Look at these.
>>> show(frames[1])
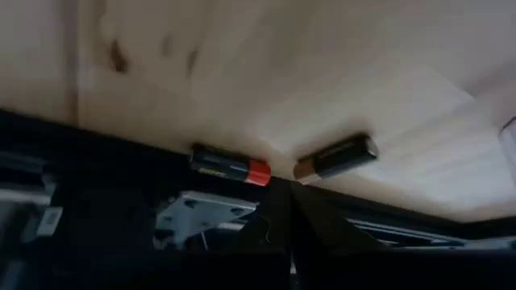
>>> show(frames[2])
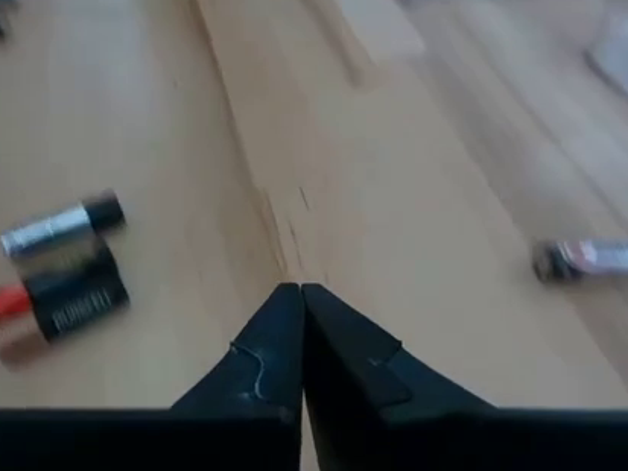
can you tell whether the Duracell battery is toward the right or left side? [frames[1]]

Right

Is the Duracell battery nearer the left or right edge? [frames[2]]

Left

